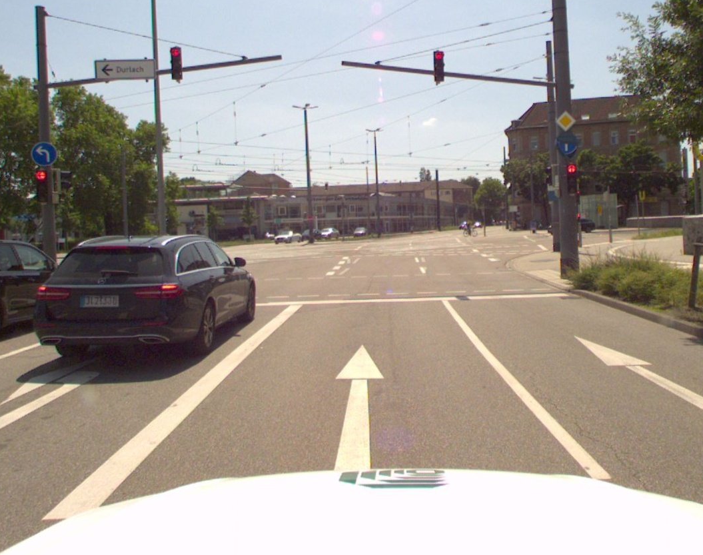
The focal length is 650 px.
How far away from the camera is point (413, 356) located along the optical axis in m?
7.83

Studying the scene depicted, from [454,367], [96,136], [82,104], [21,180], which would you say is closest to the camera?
[454,367]

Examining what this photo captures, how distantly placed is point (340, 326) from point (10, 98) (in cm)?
6576

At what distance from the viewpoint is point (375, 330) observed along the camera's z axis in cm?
984

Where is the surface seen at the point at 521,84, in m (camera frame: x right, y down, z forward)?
(4.76, -5.29, 17.35)

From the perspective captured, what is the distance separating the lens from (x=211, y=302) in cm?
863

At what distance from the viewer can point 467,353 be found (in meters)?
7.92

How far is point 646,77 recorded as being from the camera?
9.69 metres

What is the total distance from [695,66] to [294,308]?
26.6ft

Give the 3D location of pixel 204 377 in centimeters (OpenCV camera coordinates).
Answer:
(-151, 101, 696)

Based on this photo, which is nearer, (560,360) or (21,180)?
(560,360)

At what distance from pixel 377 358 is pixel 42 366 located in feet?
12.6

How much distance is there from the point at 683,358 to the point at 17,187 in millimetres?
77814

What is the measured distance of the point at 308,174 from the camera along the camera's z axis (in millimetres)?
64823

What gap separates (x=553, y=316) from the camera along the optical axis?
10881 mm

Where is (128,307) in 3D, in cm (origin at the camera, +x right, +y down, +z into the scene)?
(-242, 30, 728)

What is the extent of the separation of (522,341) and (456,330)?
49.3 inches

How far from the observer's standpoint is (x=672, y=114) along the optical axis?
8969 mm

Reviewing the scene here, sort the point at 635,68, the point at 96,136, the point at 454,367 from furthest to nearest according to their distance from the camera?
the point at 96,136 > the point at 635,68 > the point at 454,367

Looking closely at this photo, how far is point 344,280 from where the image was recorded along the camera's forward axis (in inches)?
777

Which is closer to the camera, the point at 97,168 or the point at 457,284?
the point at 457,284

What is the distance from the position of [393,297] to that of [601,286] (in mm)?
4468

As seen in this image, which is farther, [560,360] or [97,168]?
[97,168]
